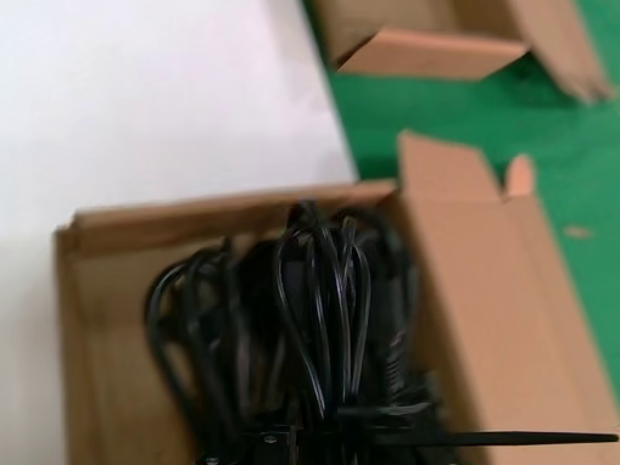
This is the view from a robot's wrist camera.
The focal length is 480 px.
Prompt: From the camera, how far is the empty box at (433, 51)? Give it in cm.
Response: roughly 36.9 centimeters

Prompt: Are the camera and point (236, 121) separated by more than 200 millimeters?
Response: yes

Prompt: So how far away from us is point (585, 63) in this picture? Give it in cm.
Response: roughly 55.2 centimeters

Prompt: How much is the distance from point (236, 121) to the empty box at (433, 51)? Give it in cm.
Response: roughly 16.7 centimeters

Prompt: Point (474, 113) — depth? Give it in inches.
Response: roughly 17.4 inches

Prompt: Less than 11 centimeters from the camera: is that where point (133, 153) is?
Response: no

